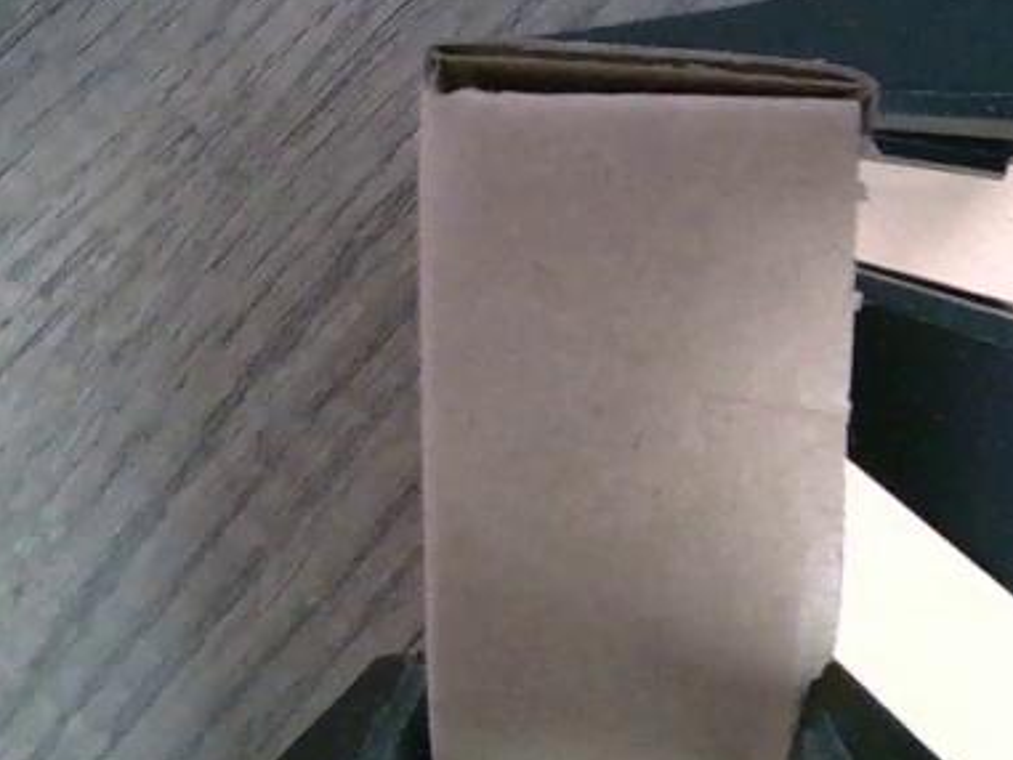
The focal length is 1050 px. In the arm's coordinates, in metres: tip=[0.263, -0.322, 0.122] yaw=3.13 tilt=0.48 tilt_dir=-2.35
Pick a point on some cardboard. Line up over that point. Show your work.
Cardboard: pixel (636, 216)
Going straight down, the gripper lands at: (604, 712)
Gap right in the image ≈ -0.005 m, ignoring height (the point only appears right of the landing spot because of the viewpoint)
Gap up in the image ≈ 0.045 m
Image right, in the arm's axes = (cos(yaw), sin(yaw)) = (cos(3.13), sin(3.13)) = (-1.000, 0.012)
Image up, in the arm's axes = (-sin(yaw), cos(yaw)) = (-0.012, -1.000)
Move = gap right × image right + gap up × image up = -0.005 × (-1.000, 0.012) + 0.045 × (-0.012, -1.000) = (0.004, -0.045) m
Goal = tip + move = (0.263, -0.322) + (0.004, -0.045) = (0.267, -0.367) m
Distance to move = √(0.004² + (-0.045)²) = 0.045 m
Lined up to begin with (within 0.02 m)? 0.045 ≥ 0.02, so no
